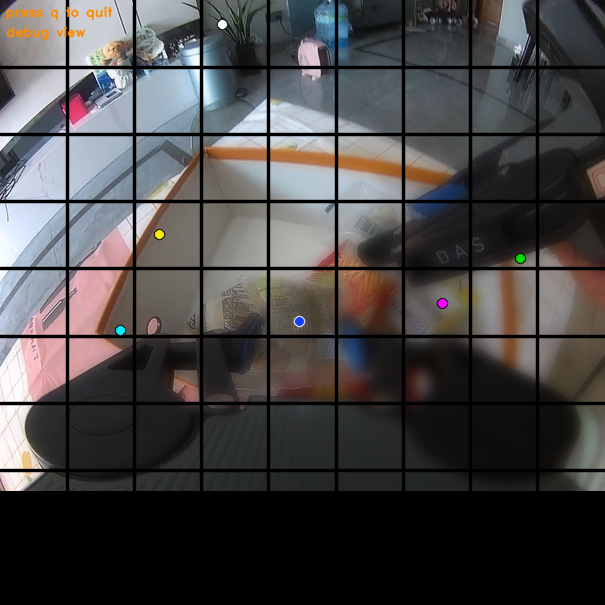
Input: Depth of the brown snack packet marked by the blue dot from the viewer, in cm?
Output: 13.5
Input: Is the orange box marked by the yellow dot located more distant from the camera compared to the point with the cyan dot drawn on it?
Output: Yes.
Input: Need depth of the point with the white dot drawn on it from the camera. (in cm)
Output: 126.4
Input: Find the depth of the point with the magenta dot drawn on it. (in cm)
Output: 20.6
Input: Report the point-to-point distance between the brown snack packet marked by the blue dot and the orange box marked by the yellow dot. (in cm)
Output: 17.3
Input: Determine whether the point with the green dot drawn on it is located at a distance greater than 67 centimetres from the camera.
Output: No.
